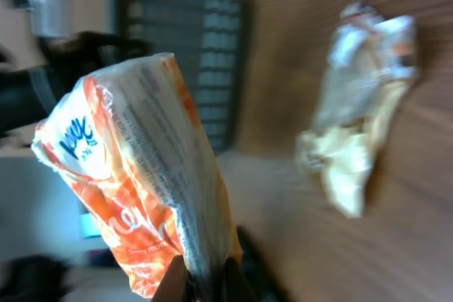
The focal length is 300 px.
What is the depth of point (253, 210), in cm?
62.7
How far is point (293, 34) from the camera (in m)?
0.482
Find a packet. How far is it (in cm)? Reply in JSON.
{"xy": [372, 71], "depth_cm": 29.3}
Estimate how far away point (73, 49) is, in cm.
31.6
